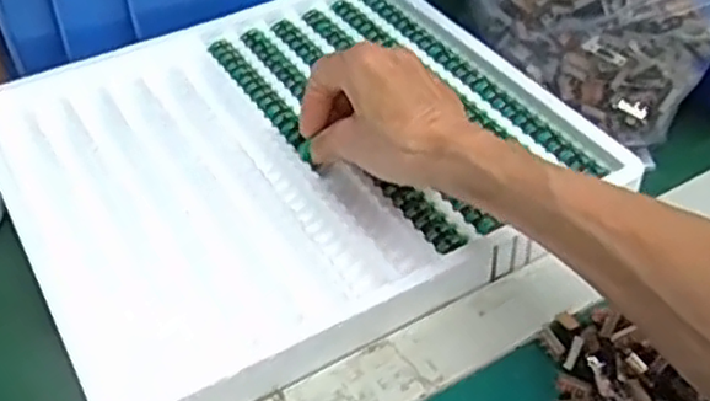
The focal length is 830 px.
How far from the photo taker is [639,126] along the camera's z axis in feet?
1.638

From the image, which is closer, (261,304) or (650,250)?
(650,250)

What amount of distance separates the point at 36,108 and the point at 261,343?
24.8cm

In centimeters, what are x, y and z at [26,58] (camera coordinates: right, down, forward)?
(-22.5, -9.7, 55.5)

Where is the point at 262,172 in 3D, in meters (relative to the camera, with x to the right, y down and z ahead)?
(-0.055, -0.017, 0.488)

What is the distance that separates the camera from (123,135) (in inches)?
20.29

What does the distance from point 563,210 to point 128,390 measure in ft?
0.670

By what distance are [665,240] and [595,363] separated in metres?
0.100

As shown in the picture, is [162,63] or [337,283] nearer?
[337,283]

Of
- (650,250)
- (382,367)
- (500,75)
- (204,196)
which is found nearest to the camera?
(650,250)

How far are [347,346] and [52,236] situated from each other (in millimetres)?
176

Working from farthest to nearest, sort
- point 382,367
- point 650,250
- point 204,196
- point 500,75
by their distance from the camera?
point 500,75
point 204,196
point 382,367
point 650,250

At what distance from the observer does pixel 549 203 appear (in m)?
0.346

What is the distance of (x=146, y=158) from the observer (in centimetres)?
50.4

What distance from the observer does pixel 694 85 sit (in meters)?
0.496

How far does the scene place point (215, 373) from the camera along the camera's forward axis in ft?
1.219

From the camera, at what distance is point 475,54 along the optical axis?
55.8 centimetres

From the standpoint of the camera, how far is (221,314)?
40.9 cm

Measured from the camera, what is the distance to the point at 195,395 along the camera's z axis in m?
0.363

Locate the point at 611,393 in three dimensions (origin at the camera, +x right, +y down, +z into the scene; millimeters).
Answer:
(115, 86, 378)

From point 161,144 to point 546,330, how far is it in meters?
0.257

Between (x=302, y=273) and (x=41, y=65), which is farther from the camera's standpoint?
(x=41, y=65)

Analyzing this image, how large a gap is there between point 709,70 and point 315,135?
24.2cm
